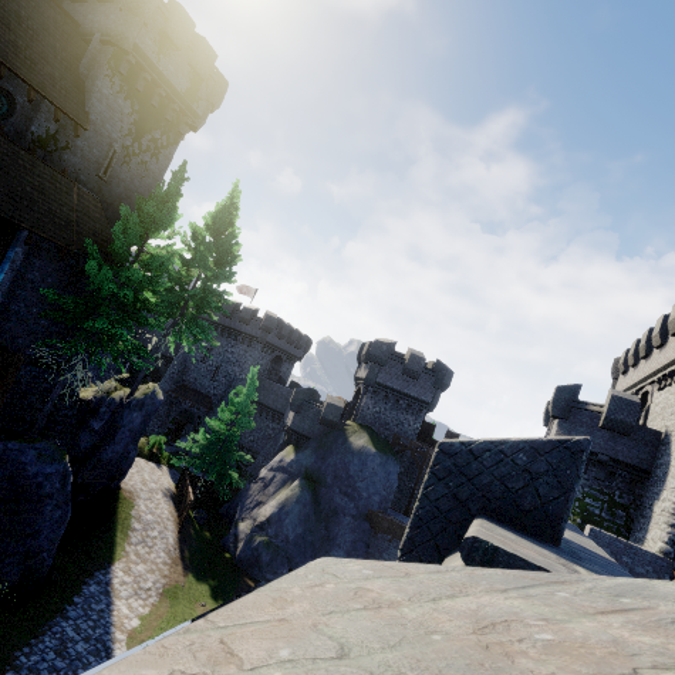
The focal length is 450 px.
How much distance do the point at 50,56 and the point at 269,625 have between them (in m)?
28.1

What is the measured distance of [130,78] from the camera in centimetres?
2419

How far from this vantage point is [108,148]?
24.3 meters

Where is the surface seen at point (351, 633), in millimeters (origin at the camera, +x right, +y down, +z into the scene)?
(31, 694, 1076)

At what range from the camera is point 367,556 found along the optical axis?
29806 mm

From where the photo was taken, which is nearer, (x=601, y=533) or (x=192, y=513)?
(x=601, y=533)

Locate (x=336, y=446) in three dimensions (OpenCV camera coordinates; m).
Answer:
(-0.17, 8.01, 33.34)

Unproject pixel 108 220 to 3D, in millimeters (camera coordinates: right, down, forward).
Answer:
(-13073, -6629, 25575)

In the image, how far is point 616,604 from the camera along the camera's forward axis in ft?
4.24

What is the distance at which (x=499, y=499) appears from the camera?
4170 mm

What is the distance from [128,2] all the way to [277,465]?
29134 millimetres

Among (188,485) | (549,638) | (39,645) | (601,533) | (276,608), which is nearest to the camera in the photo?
(549,638)

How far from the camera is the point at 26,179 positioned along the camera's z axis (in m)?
19.1

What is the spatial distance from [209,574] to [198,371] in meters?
28.4

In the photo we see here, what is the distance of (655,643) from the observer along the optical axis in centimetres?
102

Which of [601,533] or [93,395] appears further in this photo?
[93,395]

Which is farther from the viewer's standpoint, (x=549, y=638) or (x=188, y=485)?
(x=188, y=485)

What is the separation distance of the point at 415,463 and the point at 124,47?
110 feet

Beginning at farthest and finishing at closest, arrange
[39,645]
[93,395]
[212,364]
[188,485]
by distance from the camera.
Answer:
1. [212,364]
2. [188,485]
3. [93,395]
4. [39,645]

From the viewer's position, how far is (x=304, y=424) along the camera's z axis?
36001mm

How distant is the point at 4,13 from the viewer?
1934 cm

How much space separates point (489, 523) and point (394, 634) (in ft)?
9.81

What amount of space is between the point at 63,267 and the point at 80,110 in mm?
8221
